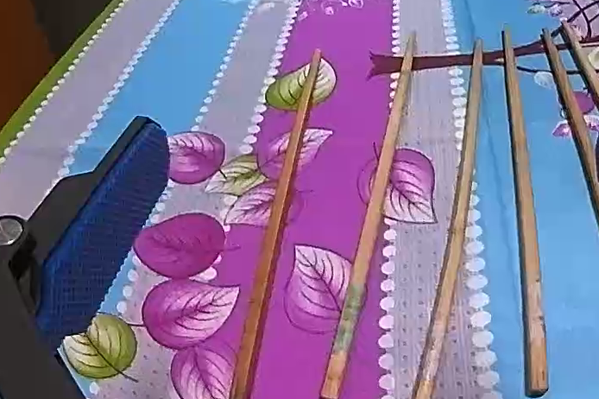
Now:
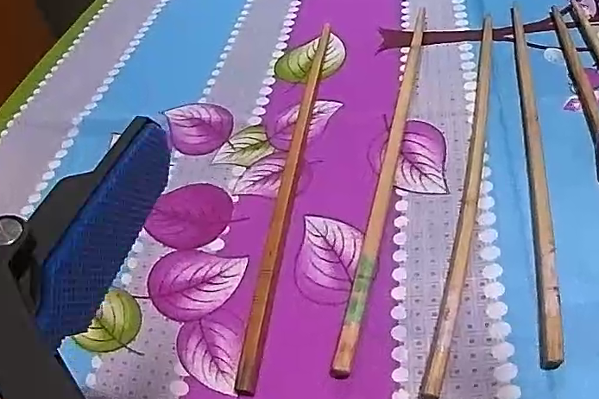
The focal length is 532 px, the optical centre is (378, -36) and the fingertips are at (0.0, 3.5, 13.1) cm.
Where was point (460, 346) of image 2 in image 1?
[446, 375]
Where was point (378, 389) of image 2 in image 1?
out of view
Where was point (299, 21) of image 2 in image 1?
[290, 46]
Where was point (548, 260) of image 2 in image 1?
[534, 290]
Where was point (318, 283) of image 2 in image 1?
[307, 312]
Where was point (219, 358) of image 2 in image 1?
[212, 385]
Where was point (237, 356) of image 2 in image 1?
[228, 383]
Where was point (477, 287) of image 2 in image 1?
[464, 316]
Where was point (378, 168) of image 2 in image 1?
[367, 197]
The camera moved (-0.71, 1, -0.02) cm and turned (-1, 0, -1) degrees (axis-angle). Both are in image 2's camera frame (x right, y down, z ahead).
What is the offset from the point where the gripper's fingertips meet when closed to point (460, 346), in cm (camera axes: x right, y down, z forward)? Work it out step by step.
Same point in image 1: (446, 375)
Lens distortion: too large to triangulate
Depth ≈ 15.2 cm
Right of the camera ≈ 2.9 cm
Down from the camera ≈ 13.6 cm
From the fingertips = (right, down, depth) - fingertips = (2.9, 13.6, 15.2) - (0.0, 3.5, 13.1) = (2.9, 10.1, 2.1) cm
Between the fingers? no
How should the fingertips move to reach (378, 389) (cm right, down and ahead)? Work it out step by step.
Same point in image 1: out of view, so can't triangulate
Depth ≈ 14.0 cm
Right of the camera ≈ 0.0 cm
Down from the camera ≈ 14.6 cm
From the fingertips = (right, down, depth) - fingertips = (0.0, 14.6, 14.0) - (0.0, 3.5, 13.1) = (0.0, 11.1, 0.9) cm
Between the fingers? no
